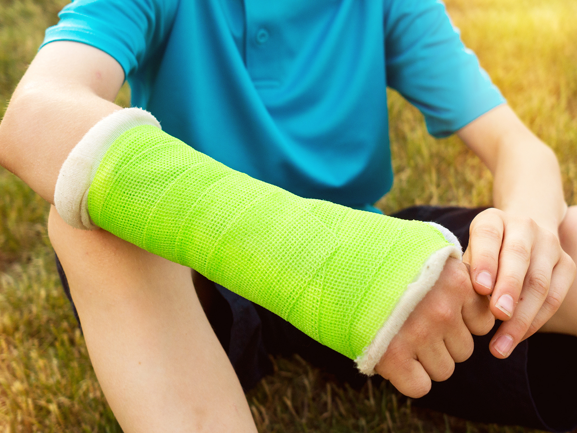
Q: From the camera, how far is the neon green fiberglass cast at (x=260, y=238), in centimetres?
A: 41.3
